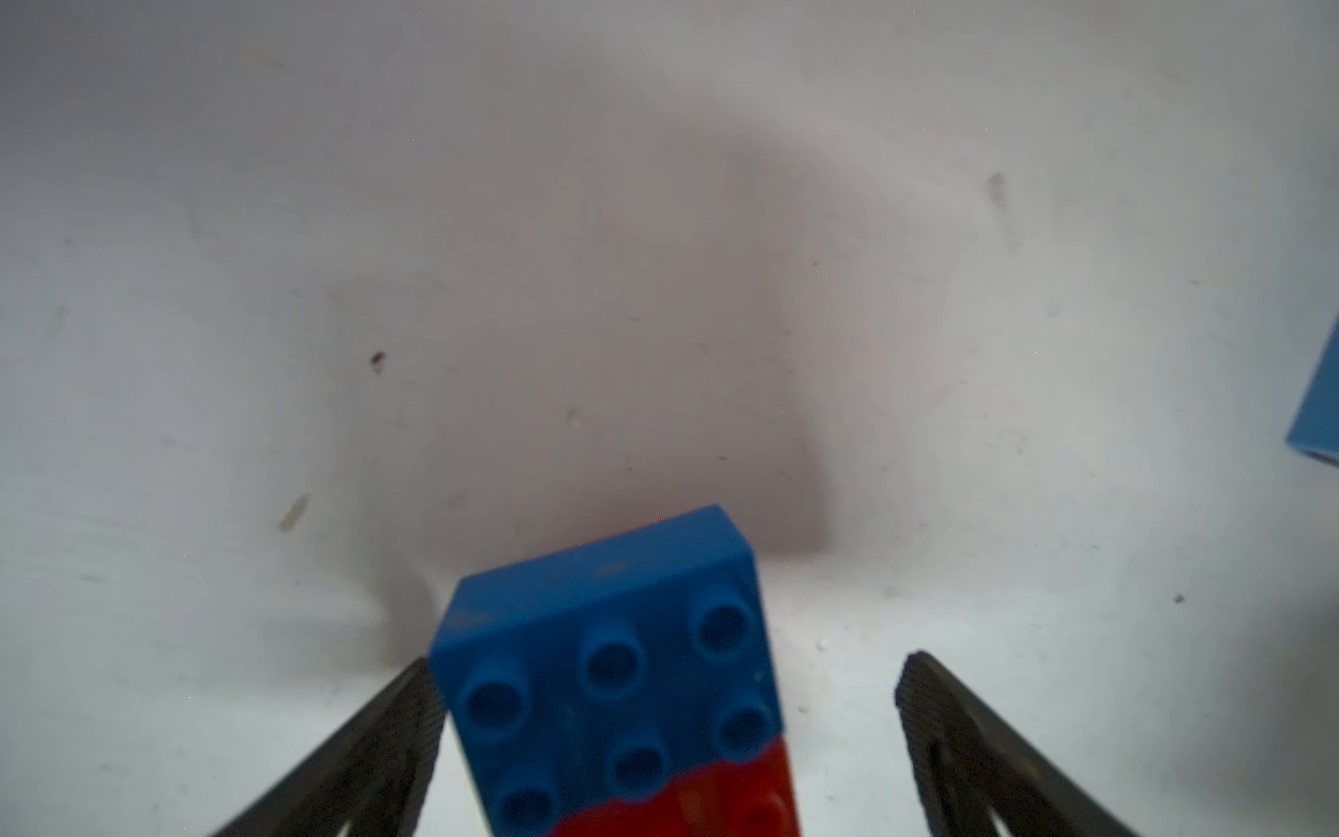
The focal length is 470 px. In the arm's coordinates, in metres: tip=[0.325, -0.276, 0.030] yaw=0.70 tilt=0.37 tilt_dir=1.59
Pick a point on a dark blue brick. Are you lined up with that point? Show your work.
Dark blue brick: at (616, 695)
Going straight down, the gripper lands at: (667, 674)
Error right in the image ~ -0.013 m
Error up in the image ~ 0.015 m, after correcting for the viewing angle (in raw pixels, the point is below the landing spot)
Image right, in the arm's axes = (cos(yaw), sin(yaw)) = (cos(0.70), sin(0.70)) = (0.765, 0.644)
Image up, in the arm's axes = (-sin(yaw), cos(yaw)) = (-0.644, 0.765)
Move = error right * image right + error up * image up = -0.013 * (0.765, 0.644) + 0.015 * (-0.644, 0.765) = (-0.020, 0.003) m
Target = tip + move = (0.325, -0.276) + (-0.020, 0.003) = (0.305, -0.273) m
Length of the move = sqrt((-0.020)**2 + 0.003**2) = 0.02022 m
Lined up (within 0.02 m)? 0.02022 >= 0.02, so no
